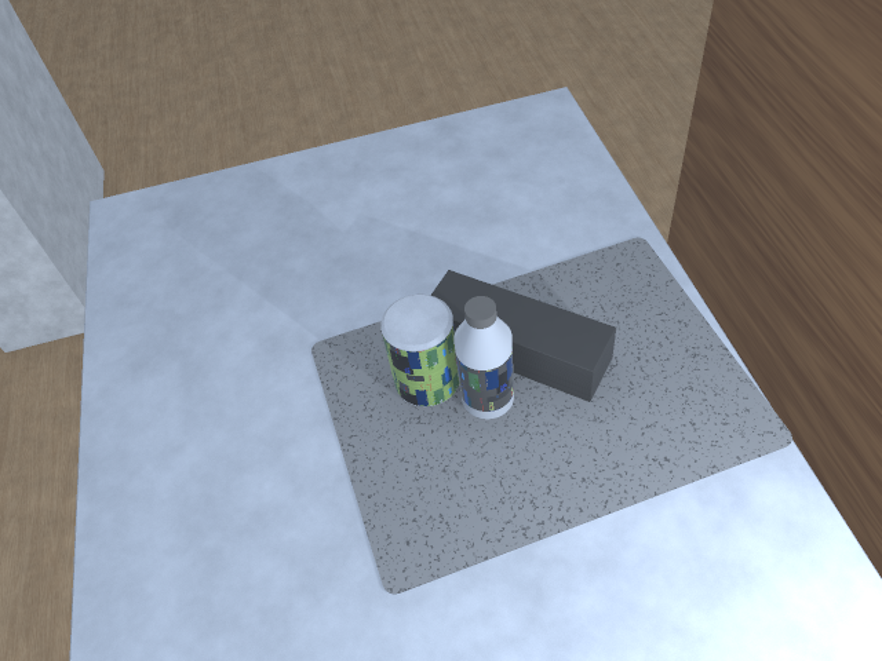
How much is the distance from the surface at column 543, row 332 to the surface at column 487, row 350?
10.4 centimetres
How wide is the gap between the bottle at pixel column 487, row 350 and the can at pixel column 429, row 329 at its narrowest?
0.5 centimetres
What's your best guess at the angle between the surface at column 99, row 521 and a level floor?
0°
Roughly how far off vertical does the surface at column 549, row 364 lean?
1°
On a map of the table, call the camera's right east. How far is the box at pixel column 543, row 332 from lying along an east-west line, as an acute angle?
29°
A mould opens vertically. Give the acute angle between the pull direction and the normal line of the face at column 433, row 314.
0°
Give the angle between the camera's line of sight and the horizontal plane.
51°
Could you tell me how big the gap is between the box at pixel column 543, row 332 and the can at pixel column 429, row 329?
1.3 centimetres
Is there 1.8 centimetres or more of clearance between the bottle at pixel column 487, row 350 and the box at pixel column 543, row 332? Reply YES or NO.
NO
